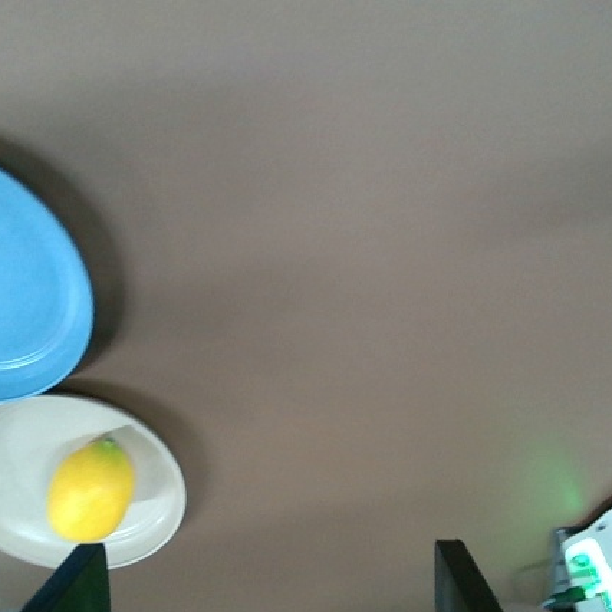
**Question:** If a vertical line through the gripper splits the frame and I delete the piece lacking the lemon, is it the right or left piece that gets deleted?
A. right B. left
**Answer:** A

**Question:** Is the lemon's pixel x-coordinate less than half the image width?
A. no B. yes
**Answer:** B

